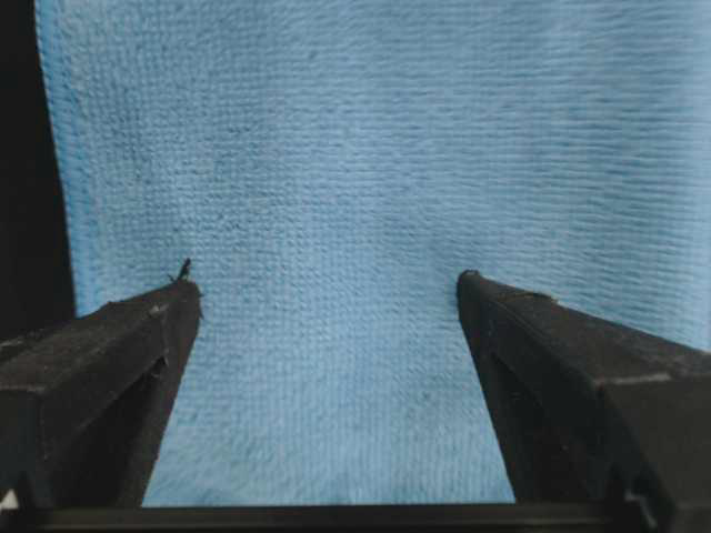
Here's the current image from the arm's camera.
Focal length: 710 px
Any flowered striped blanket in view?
No
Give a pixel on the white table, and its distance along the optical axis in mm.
Not found
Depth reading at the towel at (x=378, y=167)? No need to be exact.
Approximately 160 mm
